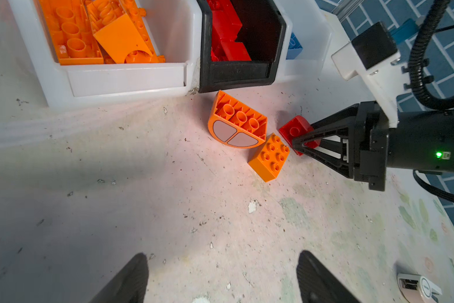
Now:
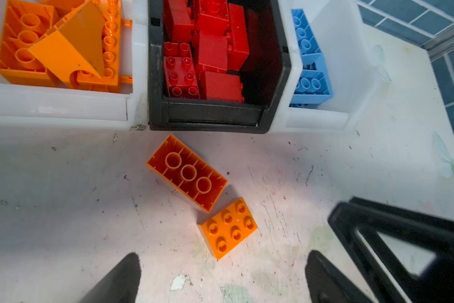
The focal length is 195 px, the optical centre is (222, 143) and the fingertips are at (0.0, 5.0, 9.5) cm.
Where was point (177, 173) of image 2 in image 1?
[235, 118]
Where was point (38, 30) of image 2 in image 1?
[76, 21]
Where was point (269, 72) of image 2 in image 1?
[266, 34]
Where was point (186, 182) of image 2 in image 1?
[243, 123]
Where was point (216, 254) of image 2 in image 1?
[275, 172]
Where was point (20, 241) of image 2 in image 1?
[128, 208]
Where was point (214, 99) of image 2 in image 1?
[237, 61]
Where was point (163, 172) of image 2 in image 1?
[226, 119]
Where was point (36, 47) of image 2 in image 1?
[102, 32]
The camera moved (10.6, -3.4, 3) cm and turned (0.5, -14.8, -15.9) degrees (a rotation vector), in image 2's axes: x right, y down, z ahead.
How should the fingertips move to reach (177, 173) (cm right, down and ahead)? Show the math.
Same point in image 1: (235, 118)
Lens distortion: small
Corrected for the turn = (235, 118) rotated by (-0.5, 14.8, 15.9) degrees = (294, 130)
Parallax in x = 294 - 177 = 117 px
Pixels from centre = 294 - 222 = 72 px
Depth = (focal length * move right - pixels from centre * move ahead) / parallax = (195 * 10.6 - 72 * 3) / 117 = (2067 - 216) / 117 = 1851 / 117 = 15.8 cm
Right of the camera = (x - centre x) * depth / focal length = (177 - 222) * 15.8 / 195 = -3.6 cm
Down from the camera = (y - centre y) * depth / focal length = (173 - 143) * 15.8 / 195 = 2.4 cm
From the fingertips = (right, down, depth) - fingertips = (-3.6, 2.4, 15.8) - (0.0, 5.0, 9.5) = (-3.6, -2.6, 6.3) cm
Between the fingers? no
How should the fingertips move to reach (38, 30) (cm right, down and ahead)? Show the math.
Same point in image 1: (76, 21)
Lens distortion: small
Corrected for the turn = (76, 21) rotated by (-0.5, 14.8, 15.9) degrees = (175, 13)
Parallax in x = 175 - 38 = 137 px
Pixels from centre = 175 - 222 = -47 px
Depth = (focal length * move right - pixels from centre * move ahead) / parallax = (195 * 10.6 - (-47) * 3) / 137 = (2067 - (-141)) / 137 = 2208 / 137 = 16.1 cm
Right of the camera: about -15.1 cm
Down from the camera: about -8.8 cm
From the fingertips = (right, down, depth) - fingertips = (-15.1, -8.8, 16.1) - (0.0, 5.0, 9.5) = (-15.1, -13.8, 6.6) cm
Between the fingers? no
